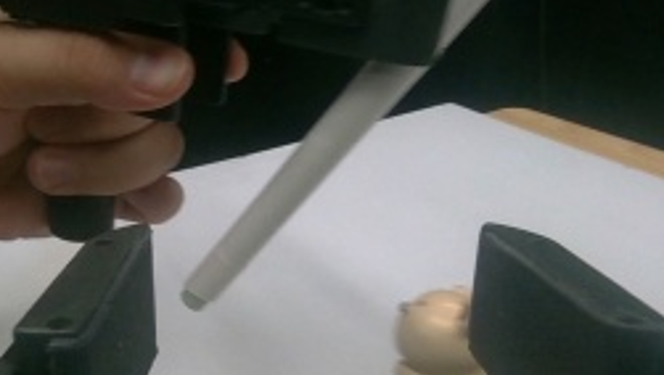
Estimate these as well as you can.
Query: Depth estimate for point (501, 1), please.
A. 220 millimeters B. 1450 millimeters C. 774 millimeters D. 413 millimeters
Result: B
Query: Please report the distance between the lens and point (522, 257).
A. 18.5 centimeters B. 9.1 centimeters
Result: B
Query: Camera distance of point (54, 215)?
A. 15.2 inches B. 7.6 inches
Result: B
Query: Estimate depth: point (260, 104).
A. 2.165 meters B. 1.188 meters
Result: B
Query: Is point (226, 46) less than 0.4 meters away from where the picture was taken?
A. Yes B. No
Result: A
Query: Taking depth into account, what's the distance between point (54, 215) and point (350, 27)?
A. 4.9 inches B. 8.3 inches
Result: A
